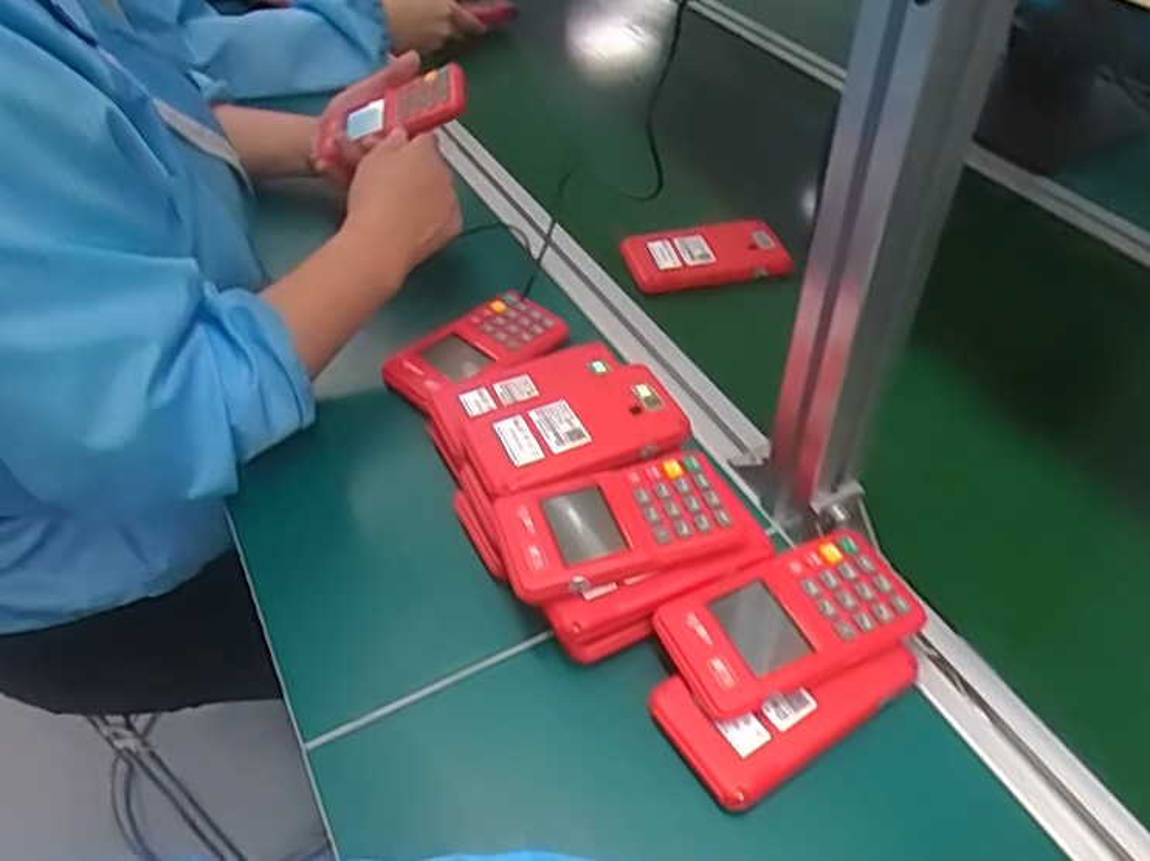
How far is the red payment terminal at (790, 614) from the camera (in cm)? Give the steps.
Edge pixels: (677, 670), (897, 575)
Actual span ≈ 12.6 cm
Apparent span = √((897 - 677)² + (670 - 575)²) = 240 px
Focal length ≈ 870 px
Distance = focal length · actual span / apparent span = 870 · 12.6 / 240 = 45.7 cm
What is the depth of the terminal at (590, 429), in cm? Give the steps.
Edge pixels: (464, 461), (673, 399)
Actual span ≈ 13.4 cm
Apparent span = √((673 - 464)² + (461 - 399)²) = 218 px
Distance = focal length · actual span / apparent span = 870 · 13.4 / 218 = 53.5 cm
